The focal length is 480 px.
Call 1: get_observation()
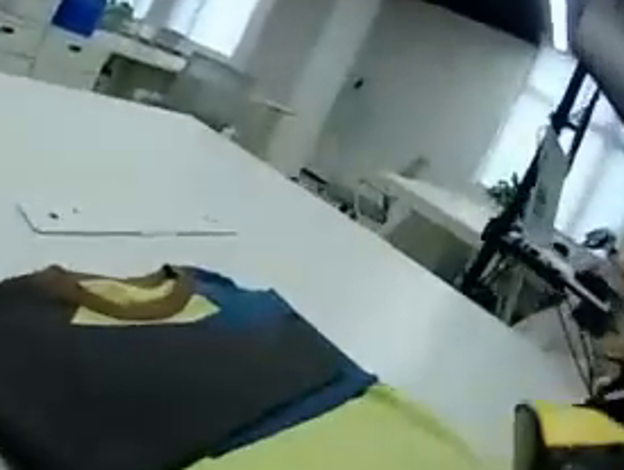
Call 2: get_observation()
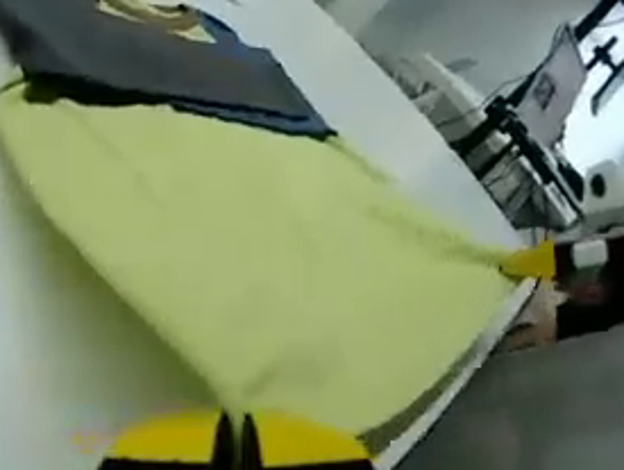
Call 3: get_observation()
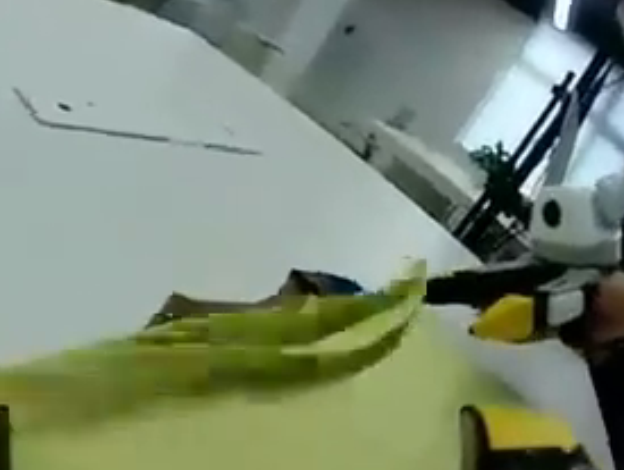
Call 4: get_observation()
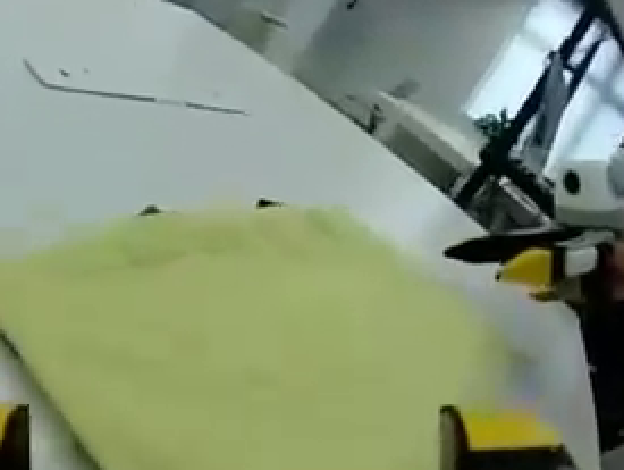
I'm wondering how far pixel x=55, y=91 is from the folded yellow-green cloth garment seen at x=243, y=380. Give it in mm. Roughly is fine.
286 millimetres
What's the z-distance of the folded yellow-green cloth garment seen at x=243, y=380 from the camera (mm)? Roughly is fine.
212 millimetres
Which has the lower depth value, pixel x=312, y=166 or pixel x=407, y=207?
Pixel x=312, y=166
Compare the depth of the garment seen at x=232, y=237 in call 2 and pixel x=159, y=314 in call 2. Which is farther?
The garment seen at x=232, y=237 in call 2
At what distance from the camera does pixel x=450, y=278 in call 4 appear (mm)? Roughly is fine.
525 millimetres
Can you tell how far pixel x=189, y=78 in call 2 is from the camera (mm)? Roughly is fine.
344 millimetres
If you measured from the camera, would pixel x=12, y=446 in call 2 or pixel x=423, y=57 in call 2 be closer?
Pixel x=12, y=446 in call 2
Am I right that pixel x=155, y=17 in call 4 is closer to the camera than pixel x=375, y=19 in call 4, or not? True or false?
True
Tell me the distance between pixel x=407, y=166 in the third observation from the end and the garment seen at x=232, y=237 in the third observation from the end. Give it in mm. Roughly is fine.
428 millimetres
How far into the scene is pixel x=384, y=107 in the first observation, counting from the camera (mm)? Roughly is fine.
5400 millimetres
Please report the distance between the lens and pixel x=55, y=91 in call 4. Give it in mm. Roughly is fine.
338 millimetres
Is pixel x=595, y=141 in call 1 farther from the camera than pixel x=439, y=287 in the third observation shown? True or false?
True
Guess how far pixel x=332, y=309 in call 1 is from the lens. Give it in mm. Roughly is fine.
555 millimetres
